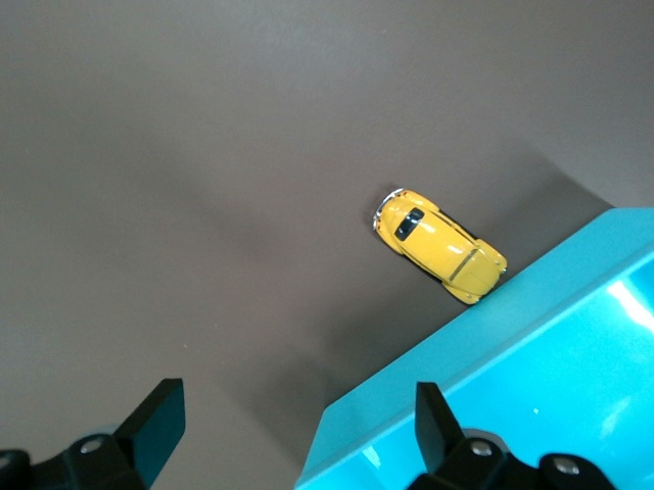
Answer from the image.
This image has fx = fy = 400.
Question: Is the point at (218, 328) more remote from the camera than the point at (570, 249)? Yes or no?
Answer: yes

